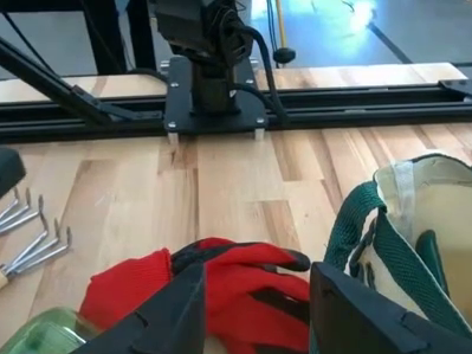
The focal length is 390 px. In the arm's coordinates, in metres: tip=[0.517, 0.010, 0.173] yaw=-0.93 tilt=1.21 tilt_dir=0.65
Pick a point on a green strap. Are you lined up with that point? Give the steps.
Green strap: pixel (362, 200)
Spot straight below the gripper: below the image
Gap right in the image ≈ 0.057 m
Gap up in the image ≈ 0.075 m
Image right, in the arm's axes = (cos(yaw), sin(yaw)) = (cos(-0.93), sin(-0.93)) = (0.598, -0.802)
Image up, in the arm's axes = (-sin(yaw), cos(yaw)) = (0.802, 0.598)
Move = gap right * image right + gap up * image up = 0.057 * (0.598, -0.802) + 0.075 * (0.802, 0.598) = (0.094, -0.001) m
Target = tip + move = (0.517, 0.010) + (0.094, -0.001) = (0.611, 0.009) m
Distance to move = sqrt(0.094^2 + (-0.001)^2) = 0.094 m
Lined up (within 0.02 m)? 0.094 >= 0.02, so no
